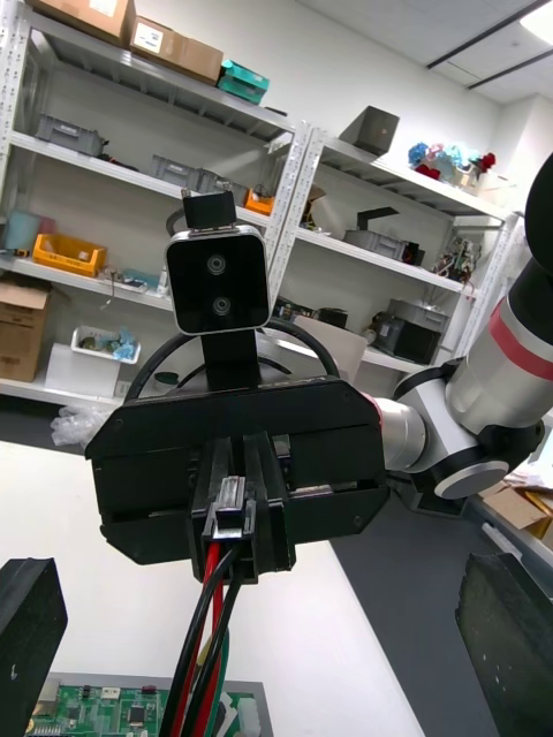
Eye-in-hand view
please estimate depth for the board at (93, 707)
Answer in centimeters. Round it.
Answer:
Approx. 30 cm
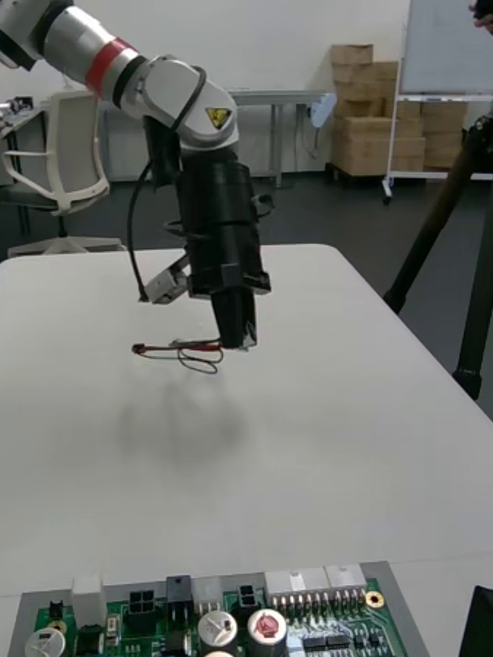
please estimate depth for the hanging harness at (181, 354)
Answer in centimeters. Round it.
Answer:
Approx. 82 cm
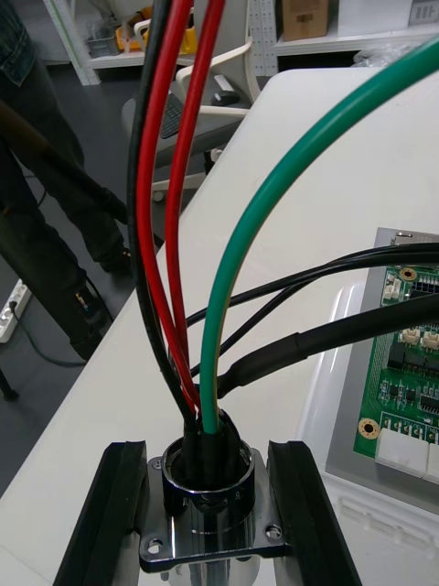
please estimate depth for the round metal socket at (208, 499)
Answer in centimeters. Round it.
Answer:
Approx. 9 cm
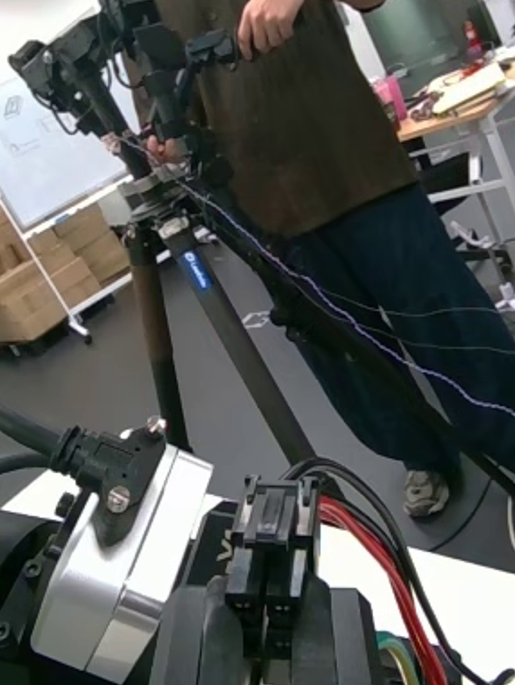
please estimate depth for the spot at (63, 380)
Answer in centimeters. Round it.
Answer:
Approx. 403 cm
